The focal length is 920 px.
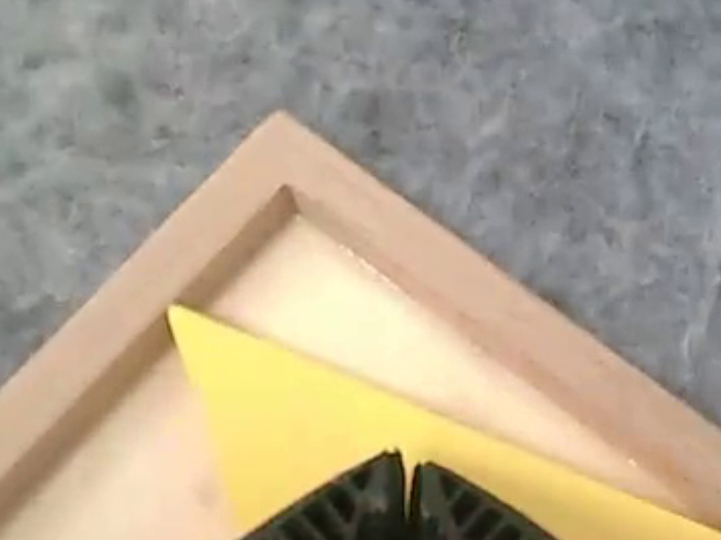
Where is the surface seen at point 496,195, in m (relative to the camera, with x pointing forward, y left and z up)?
(0.157, -0.023, 0.013)

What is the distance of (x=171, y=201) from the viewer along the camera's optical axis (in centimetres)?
16.0

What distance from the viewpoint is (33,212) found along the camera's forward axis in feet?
0.529

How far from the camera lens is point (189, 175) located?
0.531 ft

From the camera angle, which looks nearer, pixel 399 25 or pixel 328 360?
pixel 328 360

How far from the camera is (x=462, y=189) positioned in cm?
15.8

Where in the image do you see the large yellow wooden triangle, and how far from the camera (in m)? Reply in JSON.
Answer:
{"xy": [283, 429], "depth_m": 0.139}

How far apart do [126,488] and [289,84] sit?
7.4 cm

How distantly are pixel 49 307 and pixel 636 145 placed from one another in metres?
0.102

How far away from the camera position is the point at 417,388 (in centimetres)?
14.3

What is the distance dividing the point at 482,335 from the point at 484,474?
2.2 cm

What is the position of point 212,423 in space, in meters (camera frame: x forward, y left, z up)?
(0.140, 0.022, -0.023)

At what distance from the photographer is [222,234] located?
148 mm

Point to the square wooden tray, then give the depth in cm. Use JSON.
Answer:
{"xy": [72, 360], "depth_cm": 14.3}

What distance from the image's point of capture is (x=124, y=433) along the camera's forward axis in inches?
5.69

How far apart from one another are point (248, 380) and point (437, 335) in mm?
30

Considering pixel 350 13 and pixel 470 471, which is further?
pixel 350 13

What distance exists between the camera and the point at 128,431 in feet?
0.475
